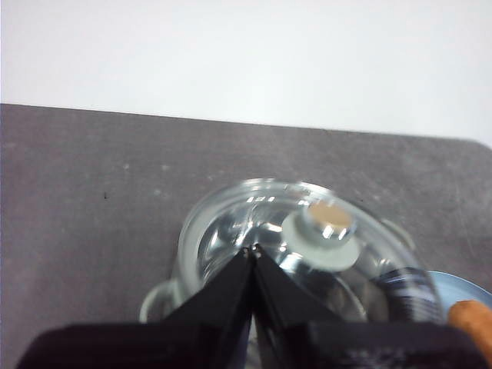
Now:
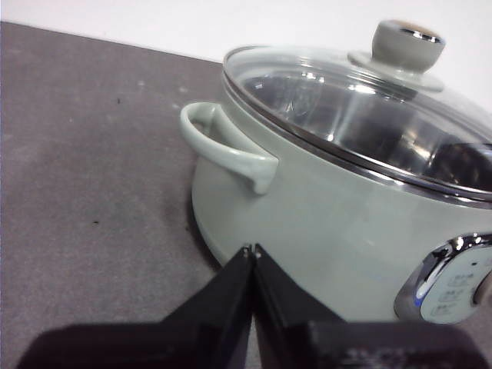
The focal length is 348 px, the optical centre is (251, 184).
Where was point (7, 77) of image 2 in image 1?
[4, 183]
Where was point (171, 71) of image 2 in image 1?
[155, 144]
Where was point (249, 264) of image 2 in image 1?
on the gripper
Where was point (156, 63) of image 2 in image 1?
[141, 135]
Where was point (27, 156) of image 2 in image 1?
[26, 284]
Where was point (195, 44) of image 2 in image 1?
[178, 104]
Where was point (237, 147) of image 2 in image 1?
hidden
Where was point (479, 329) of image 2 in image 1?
out of view
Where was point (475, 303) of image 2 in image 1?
out of view
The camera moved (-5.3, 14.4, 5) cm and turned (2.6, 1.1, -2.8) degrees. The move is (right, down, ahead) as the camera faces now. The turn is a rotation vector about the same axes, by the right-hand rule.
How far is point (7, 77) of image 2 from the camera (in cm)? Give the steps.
Match in image 1: (4, 183)
Lens distortion: small
With the camera's turn undone = (4, 183) rotated by (-2.6, -1.1, 2.8) degrees = (-6, 186)
Parallax in y = 186 - 77 = 109 px
Pixels from centre = 186 - 184 = 2 px
Depth = (focal length · move down - pixels from centre · move ahead) / parallax = (348 · 14.4 - 2 · 5) / 109 = (5011.2 - 10) / 109 = 5001.2 / 109 = 45.9 cm
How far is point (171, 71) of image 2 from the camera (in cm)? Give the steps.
Match in image 1: (155, 144)
Lens distortion: small
With the camera's turn undone = (155, 144) rotated by (-2.6, -1.1, 2.8) degrees = (150, 155)
Parallax in y = 155 - 71 = 84 px
Pixels from centre = 155 - 184 = -29 px
Depth = (focal length · move down - pixels from centre · move ahead) / parallax = (348 · 14.4 - (-29) · 5) / 84 = (5011.2 - (-145)) / 84 = 5156.2 / 84 = 61.4 cm
